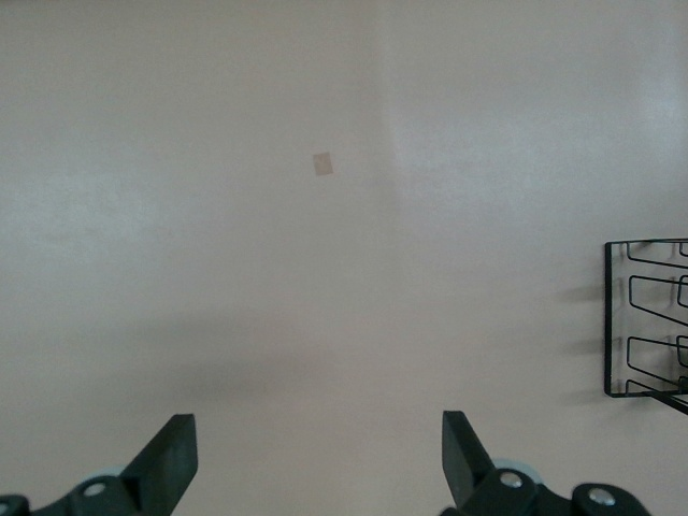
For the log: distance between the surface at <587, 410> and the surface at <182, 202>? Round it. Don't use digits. Twenty-six inches.
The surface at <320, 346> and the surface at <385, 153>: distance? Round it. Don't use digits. Eleven inches.
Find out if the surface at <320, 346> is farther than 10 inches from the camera Yes.
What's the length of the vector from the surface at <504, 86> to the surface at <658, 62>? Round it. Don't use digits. Eight inches.
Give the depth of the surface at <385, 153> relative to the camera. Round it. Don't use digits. Twenty-three inches.
